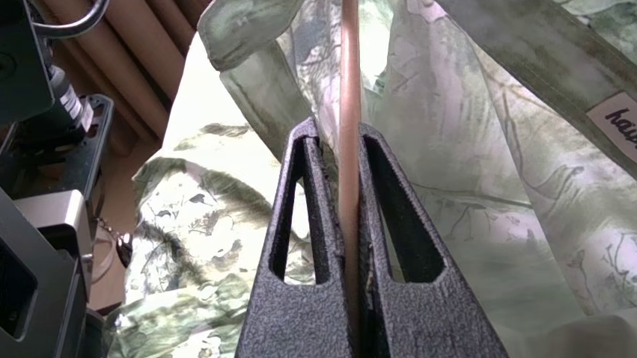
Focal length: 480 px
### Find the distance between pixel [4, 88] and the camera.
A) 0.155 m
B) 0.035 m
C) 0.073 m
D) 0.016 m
A)

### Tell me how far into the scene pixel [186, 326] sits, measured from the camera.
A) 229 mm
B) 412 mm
B)

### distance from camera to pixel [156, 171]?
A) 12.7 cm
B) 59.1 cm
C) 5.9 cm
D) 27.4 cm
B)

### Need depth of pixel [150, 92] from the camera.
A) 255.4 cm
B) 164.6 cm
B)

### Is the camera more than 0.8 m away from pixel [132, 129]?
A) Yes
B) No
A)

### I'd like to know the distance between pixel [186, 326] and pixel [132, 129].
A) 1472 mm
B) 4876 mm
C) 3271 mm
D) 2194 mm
A)

